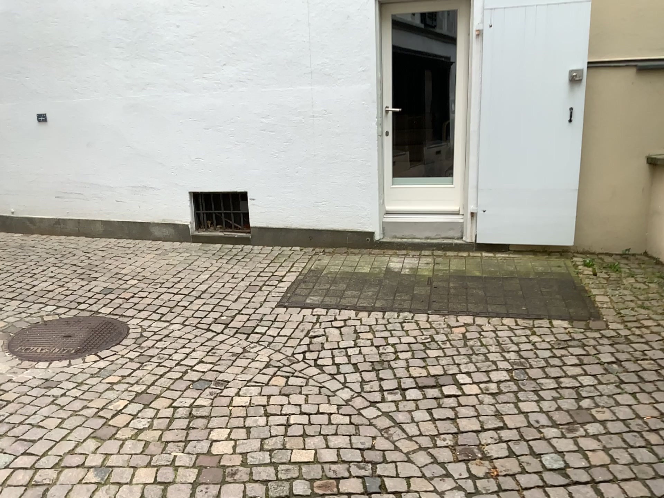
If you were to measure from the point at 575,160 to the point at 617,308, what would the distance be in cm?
134

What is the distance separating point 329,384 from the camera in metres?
2.96

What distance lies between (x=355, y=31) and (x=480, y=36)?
40.4 inches

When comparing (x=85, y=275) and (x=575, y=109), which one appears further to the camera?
(x=85, y=275)

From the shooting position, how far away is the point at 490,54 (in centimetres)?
441

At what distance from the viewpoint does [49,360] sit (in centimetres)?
326

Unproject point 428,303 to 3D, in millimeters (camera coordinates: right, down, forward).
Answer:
(719, 384, 3908)

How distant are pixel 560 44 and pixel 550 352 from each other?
247cm

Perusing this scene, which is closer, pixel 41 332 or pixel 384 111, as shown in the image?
pixel 41 332

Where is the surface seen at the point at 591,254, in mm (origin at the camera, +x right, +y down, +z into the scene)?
(2264, 42, 4715)

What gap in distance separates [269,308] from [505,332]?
63.9 inches

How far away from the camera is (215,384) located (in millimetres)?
2967

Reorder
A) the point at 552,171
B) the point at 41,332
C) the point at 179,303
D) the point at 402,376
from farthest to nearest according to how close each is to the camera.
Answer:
the point at 552,171, the point at 179,303, the point at 41,332, the point at 402,376

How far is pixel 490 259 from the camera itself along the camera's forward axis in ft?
15.2

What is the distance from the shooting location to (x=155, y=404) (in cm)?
275

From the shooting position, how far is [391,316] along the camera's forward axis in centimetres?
375

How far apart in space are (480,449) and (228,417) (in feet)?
3.81

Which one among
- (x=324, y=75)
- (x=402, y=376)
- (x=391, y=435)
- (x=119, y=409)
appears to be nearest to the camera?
(x=391, y=435)

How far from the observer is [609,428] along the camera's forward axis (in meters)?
2.47

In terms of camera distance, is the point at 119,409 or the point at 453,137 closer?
the point at 119,409

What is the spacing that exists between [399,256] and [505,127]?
1.38m

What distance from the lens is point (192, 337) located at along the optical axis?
11.7ft

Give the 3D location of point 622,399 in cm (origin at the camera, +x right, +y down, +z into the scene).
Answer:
(143, 73, 267)
